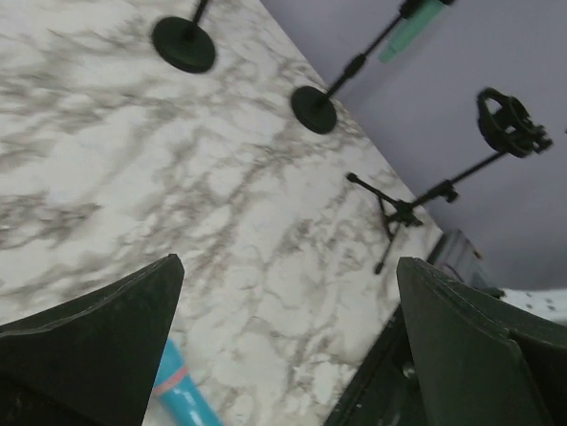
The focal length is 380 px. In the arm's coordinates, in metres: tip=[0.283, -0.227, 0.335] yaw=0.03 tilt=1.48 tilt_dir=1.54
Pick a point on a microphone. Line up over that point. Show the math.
Microphone: pixel (183, 401)
Where the gripper would land: (123, 386)
Gap right in the image ≈ 0.052 m
Gap up in the image ≈ -0.013 m
Image right, in the arm's axes = (cos(yaw), sin(yaw)) = (cos(0.03), sin(0.03)) = (1.000, 0.030)
Image up, in the arm's axes = (-sin(yaw), cos(yaw)) = (-0.030, 1.000)
Move = gap right × image right + gap up × image up = 0.052 × (1.000, 0.030) + (-0.013) × (-0.030, 1.000) = (0.052, -0.011) m
Target = tip + move = (0.283, -0.227) + (0.052, -0.011) = (0.335, -0.238) m
Distance to move = √(0.052² + (-0.011)²) = 0.053 m
Lined up to begin with (within 0.02 m)? 0.053 ≥ 0.02, so no
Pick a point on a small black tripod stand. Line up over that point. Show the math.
Small black tripod stand: pixel (508, 129)
Where the gripper would land: (123, 386)
Gap right in the image ≈ 0.301 m
Gap up in the image ≈ 0.269 m
Image right, in the arm's axes = (cos(yaw), sin(yaw)) = (cos(0.03), sin(0.03)) = (1.000, 0.030)
Image up, in the arm's axes = (-sin(yaw), cos(yaw)) = (-0.030, 1.000)
Move = gap right × image right + gap up × image up = 0.301 × (1.000, 0.030) + 0.269 × (-0.030, 1.000) = (0.293, 0.278) m
Target = tip + move = (0.283, -0.227) + (0.293, 0.278) = (0.576, 0.051) m
Distance to move = √(0.293² + 0.278²) = 0.404 m
Lined up to begin with (within 0.02 m)? 0.404 ≥ 0.02, so no
